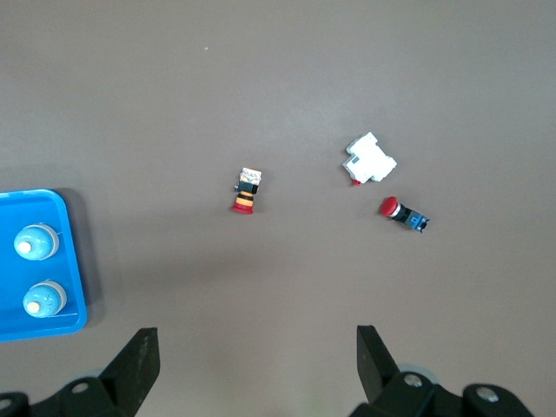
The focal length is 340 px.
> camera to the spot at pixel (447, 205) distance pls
It's roughly 61.9 cm from the lens.
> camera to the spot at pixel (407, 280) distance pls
It's roughly 63.9 cm from the lens.
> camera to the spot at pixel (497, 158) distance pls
It's roughly 60.8 cm from the lens.
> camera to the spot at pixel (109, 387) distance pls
It's roughly 11.1 cm from the lens.
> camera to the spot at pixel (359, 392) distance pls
It's roughly 67.4 cm from the lens.
